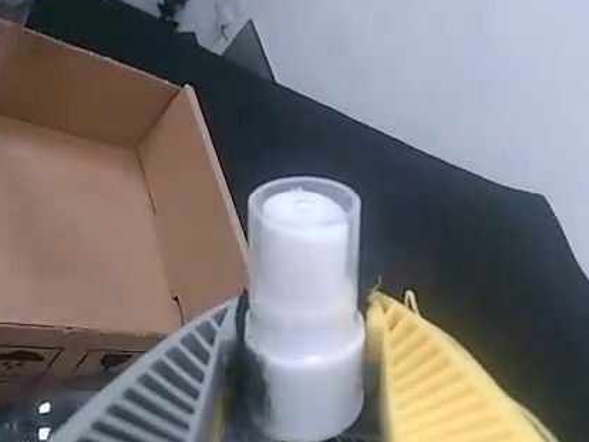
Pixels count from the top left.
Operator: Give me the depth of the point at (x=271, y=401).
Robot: 11.9 cm
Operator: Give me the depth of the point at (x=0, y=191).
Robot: 29.7 cm
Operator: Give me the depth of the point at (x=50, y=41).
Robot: 30.8 cm
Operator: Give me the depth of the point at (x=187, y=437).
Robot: 9.3 cm
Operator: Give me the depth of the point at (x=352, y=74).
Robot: 111.7 cm
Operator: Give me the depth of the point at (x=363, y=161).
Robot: 56.0 cm
